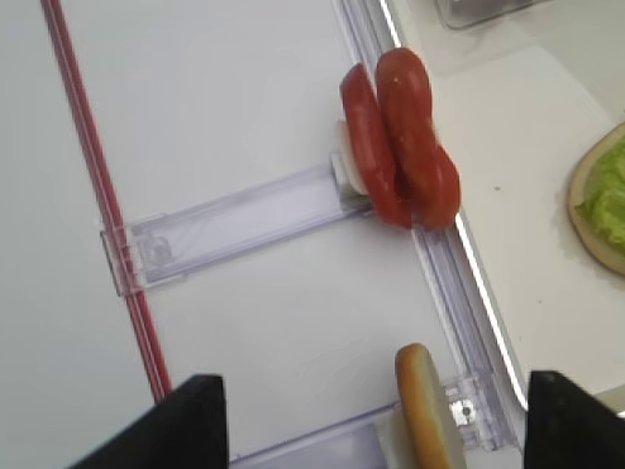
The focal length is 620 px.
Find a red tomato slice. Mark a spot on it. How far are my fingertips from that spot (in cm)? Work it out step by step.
Where the fingertips would meet: pixel (377, 416), depth ≈ 12.1 cm
Red tomato slice: pixel (372, 152), depth ≈ 29.3 cm
Forward = object depth - fingertip depth = 29.3 - 12.1 = 17.2 cm
Right of the fingertips ≈ -0.1 cm
Down from the fingertips ≈ -8.5 cm
Distance = √(forward² + right² + down²) = √(17.2² + (-0.1)² + (-8.5)²) = 19.2 cm
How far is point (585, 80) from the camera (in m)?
0.360
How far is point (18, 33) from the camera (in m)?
0.367
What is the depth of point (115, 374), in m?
0.348
